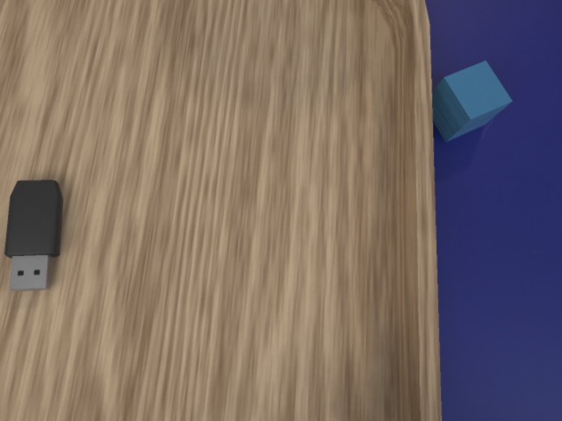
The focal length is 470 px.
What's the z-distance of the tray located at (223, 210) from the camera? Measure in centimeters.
18.8 cm
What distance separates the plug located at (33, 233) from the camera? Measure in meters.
0.168 m
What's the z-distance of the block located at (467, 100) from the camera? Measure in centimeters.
19.6 cm
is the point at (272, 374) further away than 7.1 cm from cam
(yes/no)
Yes
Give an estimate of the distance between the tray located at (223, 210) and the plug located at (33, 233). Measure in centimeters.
6.8 cm
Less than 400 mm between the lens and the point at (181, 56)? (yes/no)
Yes
